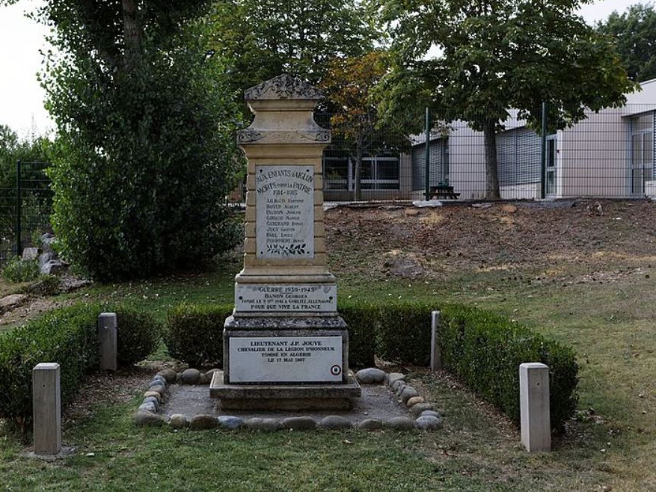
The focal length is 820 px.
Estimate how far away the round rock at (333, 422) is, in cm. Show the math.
Opposite edges: (319, 422), (351, 422)
Physical size ~ 27.9 cm
Size in the image = 351 - 319 = 32 px
Distance from the camera = focal length * physical size / size in the image = 820 * 27.9 / 32 = 714.9 cm
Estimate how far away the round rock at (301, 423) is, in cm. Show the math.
Opposite edges: (282, 425), (316, 422)
Physical size ~ 30.1 cm
Size in the image = sqrt((316 - 282)**2 + (425 - 422)**2) = 34 px
Distance from the camera = focal length * physical size / size in the image = 820 * 30.1 / 34 = 725.9 cm
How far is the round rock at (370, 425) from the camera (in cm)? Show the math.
Opposite edges: (357, 425), (382, 424)
Physical size ~ 22.2 cm
Size in the image = sqrt((382 - 357)**2 + (425 - 424)**2) = 25 px
Distance from the camera = focal length * physical size / size in the image = 820 * 22.2 / 25 = 728.2 cm
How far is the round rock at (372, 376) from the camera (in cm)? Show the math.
Opposite edges: (355, 375), (386, 375)
Physical size ~ 34.8 cm
Size in the image = 386 - 355 = 31 px
Distance from the camera = focal length * physical size / size in the image = 820 * 34.8 / 31 = 920.5 cm
